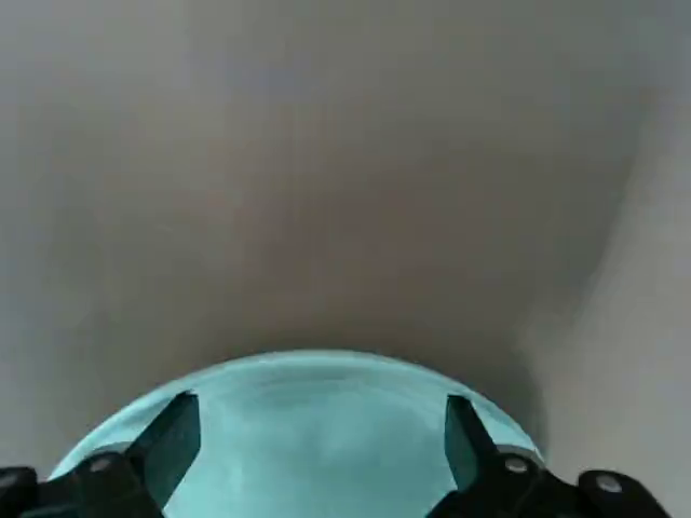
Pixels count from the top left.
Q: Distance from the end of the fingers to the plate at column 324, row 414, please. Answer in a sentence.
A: Right now, the plate at column 324, row 414 is 0.2 inches from the gripper tips.
